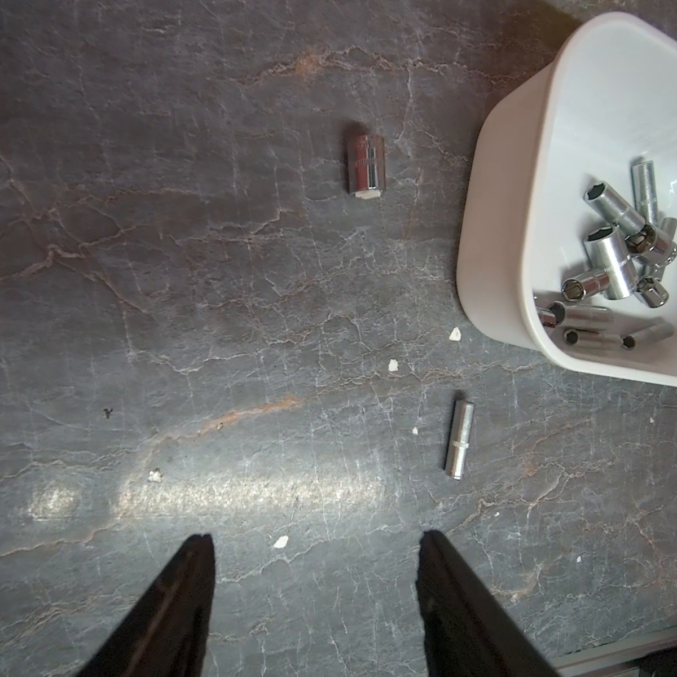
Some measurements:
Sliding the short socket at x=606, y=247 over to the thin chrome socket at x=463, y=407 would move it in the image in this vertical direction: down.
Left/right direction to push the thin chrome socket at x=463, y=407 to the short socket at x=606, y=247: right.
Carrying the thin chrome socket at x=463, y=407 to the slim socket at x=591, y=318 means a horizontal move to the right in the frame.
